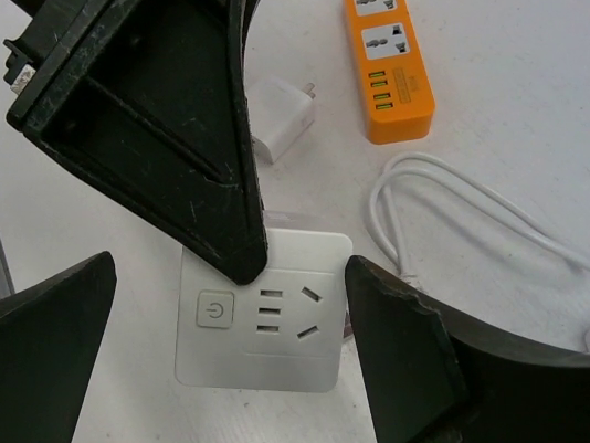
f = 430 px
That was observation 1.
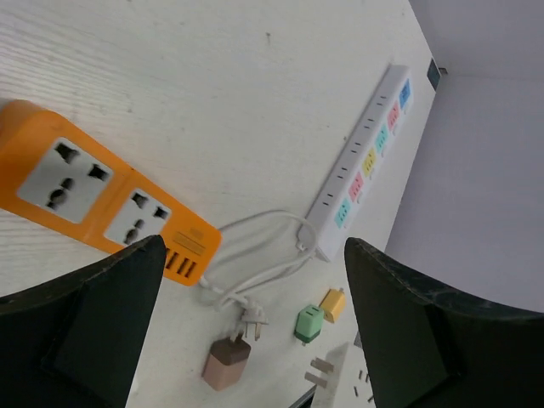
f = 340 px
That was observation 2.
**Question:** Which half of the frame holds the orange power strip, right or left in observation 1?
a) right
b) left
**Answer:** a

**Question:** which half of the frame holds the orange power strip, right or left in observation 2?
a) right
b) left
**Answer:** b

